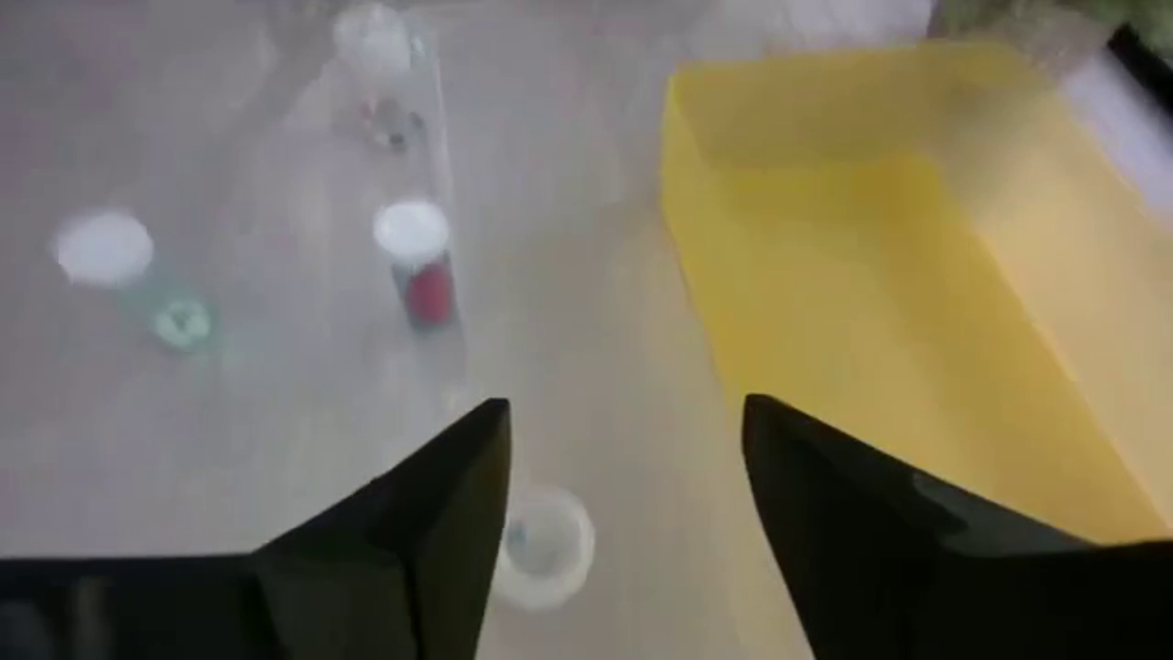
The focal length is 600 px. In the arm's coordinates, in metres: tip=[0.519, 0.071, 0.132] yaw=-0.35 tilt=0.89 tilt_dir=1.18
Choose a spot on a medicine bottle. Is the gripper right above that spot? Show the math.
Medicine bottle: at (547, 547)
Going straight down, the gripper lands at: (596, 559)
Gap right in the picture ≈ -0.018 m
Gap up in the picture ≈ 0.004 m
Picture right, in the arm's axes = (cos(yaw), sin(yaw)) = (cos(-0.35), sin(-0.35)) = (0.939, -0.343)
Picture up, in the arm's axes = (-sin(yaw), cos(yaw)) = (0.343, 0.939)
Move = gap right * picture right + gap up * picture up = -0.018 * (0.939, -0.343) + 0.004 * (0.343, 0.939) = (-0.016, 0.010) m
Goal = tip + move = (0.519, 0.071) + (-0.016, 0.010) = (0.503, 0.081) m
Length of the move = sqrt((-0.016)^2 + 0.010^2) = 0.019 m
Lined up (within 0.02 m)? 0.019 < 0.02, so yes
